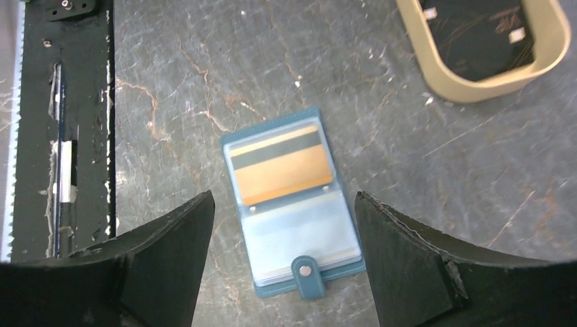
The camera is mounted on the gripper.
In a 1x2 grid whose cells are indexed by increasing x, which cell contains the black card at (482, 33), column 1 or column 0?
column 1
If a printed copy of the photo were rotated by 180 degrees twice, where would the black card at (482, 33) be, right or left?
right
